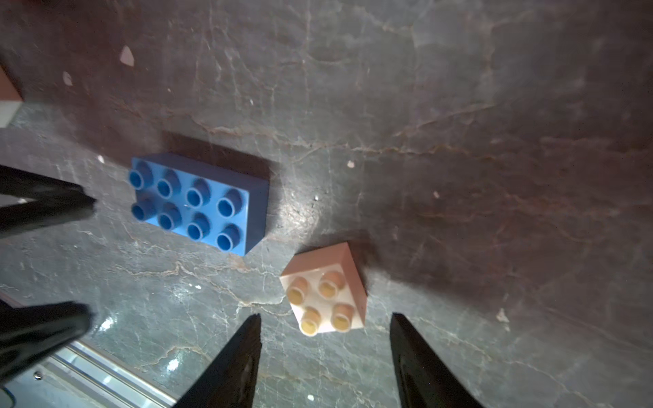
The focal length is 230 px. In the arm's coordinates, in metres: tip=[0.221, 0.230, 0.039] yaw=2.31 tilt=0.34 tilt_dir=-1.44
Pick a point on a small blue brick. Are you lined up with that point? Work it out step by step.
Small blue brick: at (207, 203)
Spot straight below the gripper: (329, 314)
Error right in the image: about -0.058 m
Error up in the image: about 0.045 m
Image right, in the arm's axes = (cos(yaw), sin(yaw)) = (cos(2.31), sin(2.31)) = (-0.674, 0.739)
Image up, in the arm's axes = (-sin(yaw), cos(yaw)) = (-0.739, -0.674)
Move = error right * image right + error up * image up = -0.058 * (-0.674, 0.739) + 0.045 * (-0.739, -0.674) = (0.006, -0.073) m
Goal = tip + move = (0.221, 0.230) + (0.006, -0.073) = (0.227, 0.157) m
Length of the move = sqrt(0.006^2 + (-0.073)^2) = 0.073 m
Lined up (within 0.02 m)? 0.073 >= 0.02, so no
